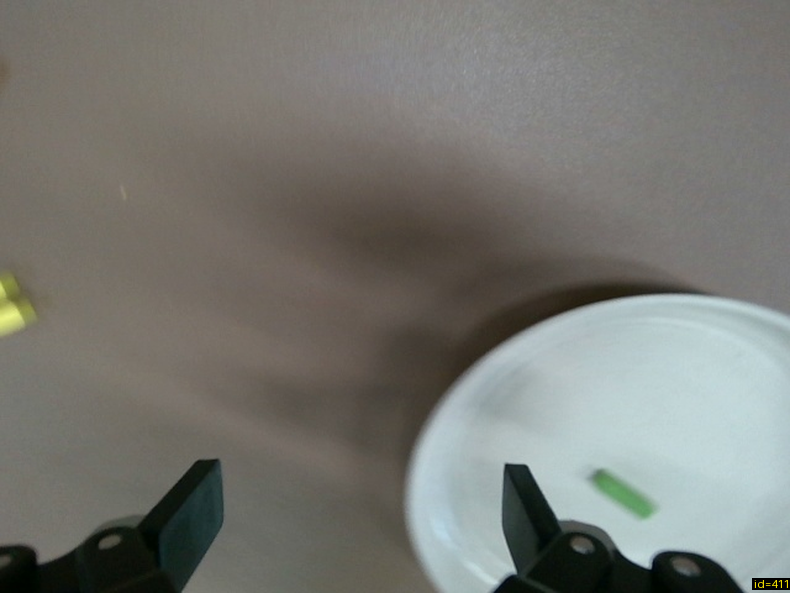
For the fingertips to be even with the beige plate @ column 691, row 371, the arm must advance 4.0 cm.
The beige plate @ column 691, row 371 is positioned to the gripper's right.
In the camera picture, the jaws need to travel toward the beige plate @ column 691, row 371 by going up.
